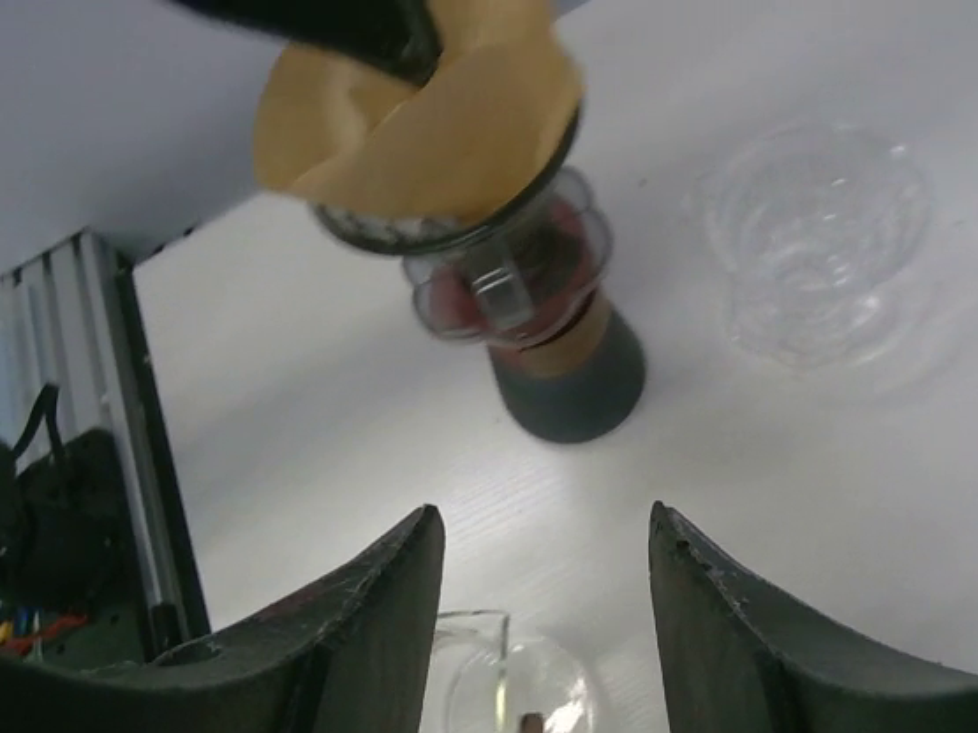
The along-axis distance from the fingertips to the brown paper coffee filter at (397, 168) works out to 4.7in.
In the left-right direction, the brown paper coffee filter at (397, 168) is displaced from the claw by 1.9in to the left.
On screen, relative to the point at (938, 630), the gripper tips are higher.
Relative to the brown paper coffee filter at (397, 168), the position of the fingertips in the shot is lower.
